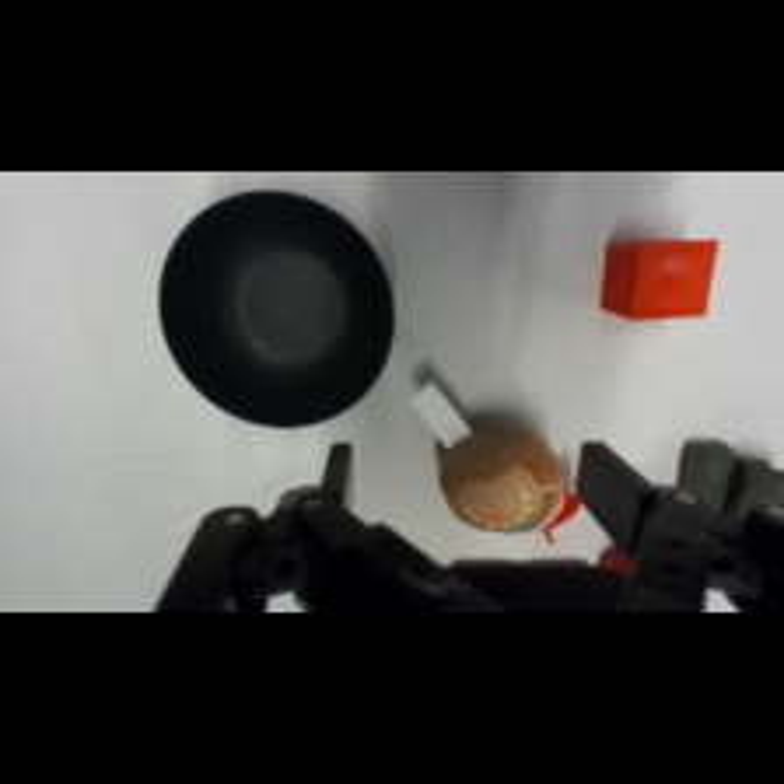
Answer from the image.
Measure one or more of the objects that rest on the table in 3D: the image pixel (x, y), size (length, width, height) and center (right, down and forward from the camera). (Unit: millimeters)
red box: [666, 281]; [61, 55, 51]; [204, -88, 336] mm
black bowl: [278, 309]; [171, 168, 60]; [-85, -62, 346] mm

